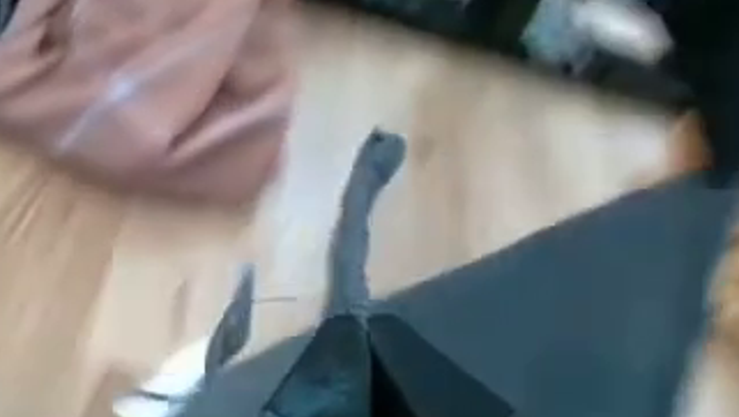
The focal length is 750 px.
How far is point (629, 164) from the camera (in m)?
0.619
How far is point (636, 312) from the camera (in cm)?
20.9
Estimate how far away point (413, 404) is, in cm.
7.8
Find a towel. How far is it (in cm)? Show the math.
Pixel: (130, 74)
Edge pixels: (19, 3), (294, 72)
Span in pixels = √((294 - 19)² + (72 - 3)²) = 284 px
True span ≈ 18.0 cm
Distance from the camera = focal length × true span / span in pixels = 750 × 18.0 / 284 = 47.5 cm
